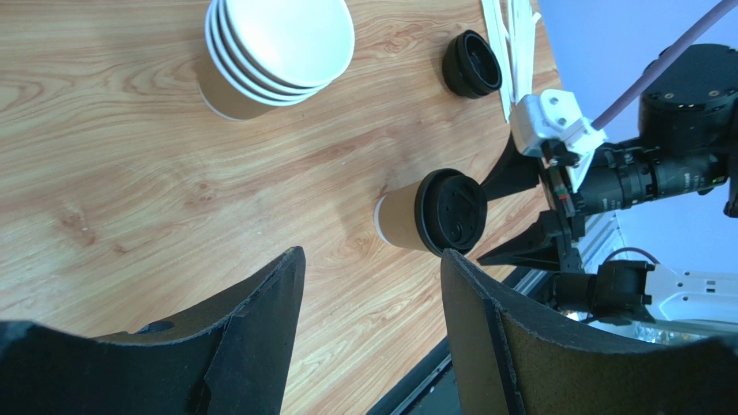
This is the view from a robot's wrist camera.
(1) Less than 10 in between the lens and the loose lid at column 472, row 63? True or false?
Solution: false
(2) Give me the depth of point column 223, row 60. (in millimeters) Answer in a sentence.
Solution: The distance between the lens and point column 223, row 60 is 238 mm.
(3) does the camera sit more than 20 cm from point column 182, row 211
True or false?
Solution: true
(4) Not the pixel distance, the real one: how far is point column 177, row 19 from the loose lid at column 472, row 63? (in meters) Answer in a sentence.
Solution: The actual distance between point column 177, row 19 and the loose lid at column 472, row 63 is close to 0.363 m.
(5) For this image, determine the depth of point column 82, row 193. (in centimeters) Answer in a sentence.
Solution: In this image, the depth of point column 82, row 193 is roughly 26.9 cm.
